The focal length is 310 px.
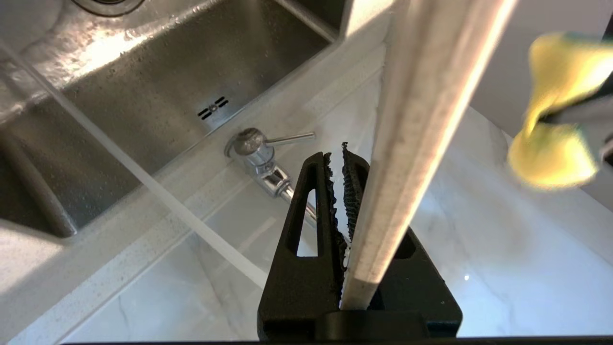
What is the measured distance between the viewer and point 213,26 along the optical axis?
524mm

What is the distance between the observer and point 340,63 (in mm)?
592

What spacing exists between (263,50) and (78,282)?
445 millimetres

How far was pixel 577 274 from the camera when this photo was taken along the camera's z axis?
1.710ft

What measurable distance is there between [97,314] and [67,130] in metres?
0.263

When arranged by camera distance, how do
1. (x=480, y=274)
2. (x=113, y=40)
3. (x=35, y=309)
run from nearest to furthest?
(x=35, y=309) < (x=113, y=40) < (x=480, y=274)

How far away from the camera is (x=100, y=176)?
41.2cm

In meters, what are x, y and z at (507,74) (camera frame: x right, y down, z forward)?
(0.379, -0.184, 0.569)

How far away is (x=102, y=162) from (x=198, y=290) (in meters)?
0.226

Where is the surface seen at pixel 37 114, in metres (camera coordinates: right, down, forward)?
(-0.376, -0.082, 0.429)

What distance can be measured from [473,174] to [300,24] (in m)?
0.427

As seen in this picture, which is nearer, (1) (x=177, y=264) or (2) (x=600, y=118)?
(2) (x=600, y=118)

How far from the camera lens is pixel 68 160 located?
0.414 meters

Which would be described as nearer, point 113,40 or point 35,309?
point 35,309

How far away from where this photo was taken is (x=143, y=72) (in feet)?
1.557

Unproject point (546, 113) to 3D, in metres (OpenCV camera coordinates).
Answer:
(0.138, -0.034, 0.174)

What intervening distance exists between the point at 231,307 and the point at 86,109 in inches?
14.06

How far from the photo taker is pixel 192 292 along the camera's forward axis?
1.505ft

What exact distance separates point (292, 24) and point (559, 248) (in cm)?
61.9

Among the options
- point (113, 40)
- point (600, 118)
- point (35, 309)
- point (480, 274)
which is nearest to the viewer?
point (600, 118)

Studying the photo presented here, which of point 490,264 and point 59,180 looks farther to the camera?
point 490,264

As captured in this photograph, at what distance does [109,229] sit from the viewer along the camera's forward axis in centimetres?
40.2

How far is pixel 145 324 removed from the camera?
43.6cm
